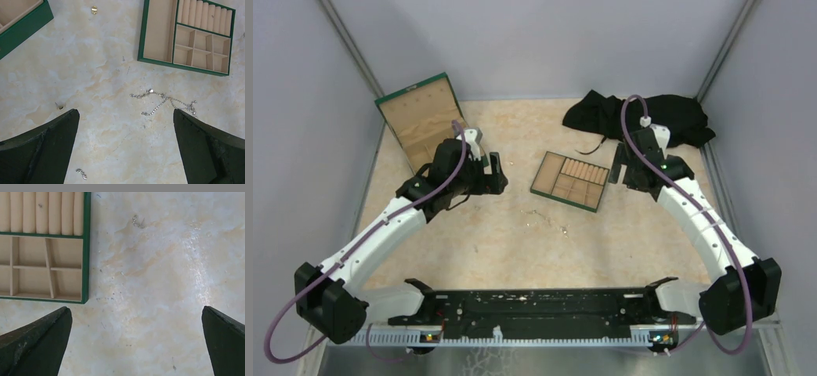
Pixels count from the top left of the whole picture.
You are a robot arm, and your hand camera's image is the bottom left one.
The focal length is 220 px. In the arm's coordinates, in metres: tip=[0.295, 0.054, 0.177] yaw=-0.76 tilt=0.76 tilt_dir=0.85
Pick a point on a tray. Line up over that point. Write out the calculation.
Tray: at (86, 233)
Going straight down, the gripper lands at: (142, 282)
Error right in the picture ≈ -0.072 m
Error up in the picture ≈ 0.065 m
Picture right, in the arm's axes = (cos(yaw), sin(yaw)) = (cos(-0.76), sin(-0.76)) = (0.725, -0.689)
Picture up, in the arm's axes = (-sin(yaw), cos(yaw)) = (0.689, 0.725)
Move = error right * picture right + error up * picture up = -0.072 * (0.725, -0.689) + 0.065 * (0.689, 0.725) = (-0.007, 0.097) m
Target = tip + move = (0.295, 0.054) + (-0.007, 0.097) = (0.288, 0.151) m
Distance to move = sqrt((-0.007)^2 + 0.097^2) = 0.097 m
Lined up to begin with (within 0.02 m)? 0.097 >= 0.02, so no
